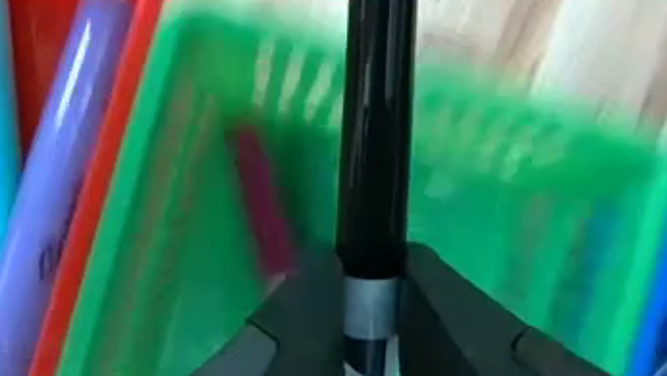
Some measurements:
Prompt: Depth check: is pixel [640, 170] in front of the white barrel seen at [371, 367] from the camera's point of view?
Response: No.

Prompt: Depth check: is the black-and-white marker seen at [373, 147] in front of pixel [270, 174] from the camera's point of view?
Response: Yes.

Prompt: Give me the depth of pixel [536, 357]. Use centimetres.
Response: 6.9 cm.

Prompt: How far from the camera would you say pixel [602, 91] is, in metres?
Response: 0.185 m.

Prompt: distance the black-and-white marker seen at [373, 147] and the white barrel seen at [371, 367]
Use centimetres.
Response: 3.4 cm.

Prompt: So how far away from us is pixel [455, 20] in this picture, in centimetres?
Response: 17.9 cm.

